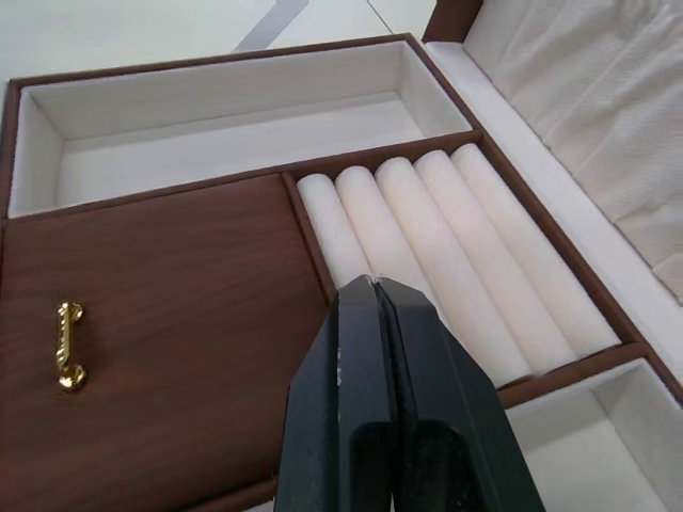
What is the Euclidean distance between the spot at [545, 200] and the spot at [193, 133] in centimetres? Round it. Close to 13 centimeters.
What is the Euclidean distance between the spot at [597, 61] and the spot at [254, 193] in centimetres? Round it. Close to 12 centimeters.
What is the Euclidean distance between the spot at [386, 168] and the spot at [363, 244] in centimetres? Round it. Close to 3 centimeters.
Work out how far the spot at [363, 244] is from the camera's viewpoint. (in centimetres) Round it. About 12 centimeters.
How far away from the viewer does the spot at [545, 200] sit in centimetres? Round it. Its depth is about 14 centimeters.
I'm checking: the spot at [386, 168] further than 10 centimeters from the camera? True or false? True
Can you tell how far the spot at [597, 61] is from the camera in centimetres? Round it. Around 13 centimeters.
